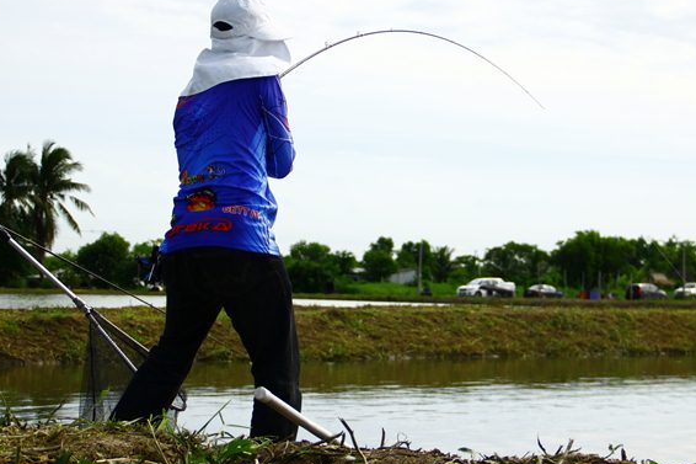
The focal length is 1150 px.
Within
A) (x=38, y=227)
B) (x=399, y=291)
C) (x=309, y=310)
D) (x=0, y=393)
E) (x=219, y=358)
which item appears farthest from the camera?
(x=399, y=291)

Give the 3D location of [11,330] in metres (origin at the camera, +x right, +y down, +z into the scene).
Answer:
(-3.85, 1.13, 13.45)

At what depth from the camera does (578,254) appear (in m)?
77.1

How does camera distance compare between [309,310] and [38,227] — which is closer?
[309,310]

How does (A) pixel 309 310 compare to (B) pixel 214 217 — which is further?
(A) pixel 309 310

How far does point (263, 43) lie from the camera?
197 inches

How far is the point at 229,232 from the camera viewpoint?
4.61 metres

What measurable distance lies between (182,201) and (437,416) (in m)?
4.21

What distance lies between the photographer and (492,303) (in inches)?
1226

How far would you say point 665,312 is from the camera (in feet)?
74.5

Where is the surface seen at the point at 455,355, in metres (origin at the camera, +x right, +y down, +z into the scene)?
(1.57, 1.79, 16.73)

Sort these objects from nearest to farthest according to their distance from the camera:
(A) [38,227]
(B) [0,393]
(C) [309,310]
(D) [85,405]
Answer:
(D) [85,405] < (B) [0,393] < (C) [309,310] < (A) [38,227]

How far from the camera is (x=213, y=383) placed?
1091cm

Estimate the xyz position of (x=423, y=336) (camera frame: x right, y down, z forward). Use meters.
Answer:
(1.12, 1.55, 17.00)

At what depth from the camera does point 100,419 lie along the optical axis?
5440 millimetres

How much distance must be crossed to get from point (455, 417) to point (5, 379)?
4732mm

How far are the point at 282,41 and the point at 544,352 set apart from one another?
13.5m

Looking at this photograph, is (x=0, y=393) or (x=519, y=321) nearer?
(x=0, y=393)

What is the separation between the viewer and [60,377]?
37.2 feet

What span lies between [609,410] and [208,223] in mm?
5722

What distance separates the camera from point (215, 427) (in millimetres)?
7286

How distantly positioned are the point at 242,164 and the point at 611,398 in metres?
6.79

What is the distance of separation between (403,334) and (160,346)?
12330 mm
